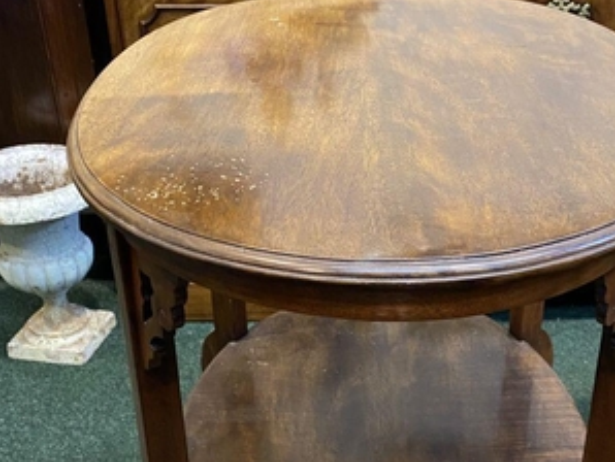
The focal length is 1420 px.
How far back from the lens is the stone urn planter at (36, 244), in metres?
The camera is 2.212 m from the stone urn planter at (36, 244).
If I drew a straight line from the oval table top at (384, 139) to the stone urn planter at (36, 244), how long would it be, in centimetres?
111.3 cm or so.
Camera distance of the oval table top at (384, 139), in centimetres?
About 124.1 cm from the camera.
